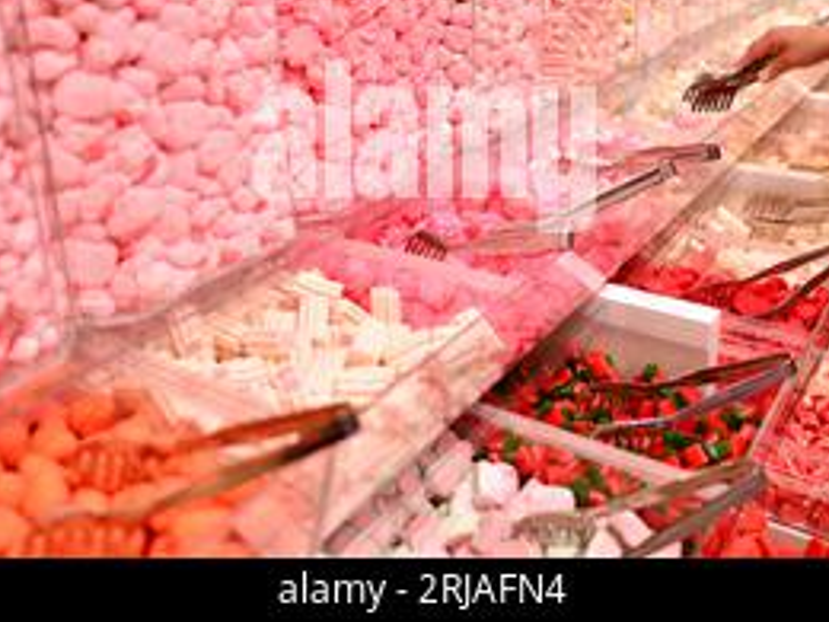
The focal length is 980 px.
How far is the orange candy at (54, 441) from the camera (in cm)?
89.1
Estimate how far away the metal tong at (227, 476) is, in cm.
80.2
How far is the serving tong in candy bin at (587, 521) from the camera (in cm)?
105.0
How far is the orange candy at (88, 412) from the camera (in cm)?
92.5
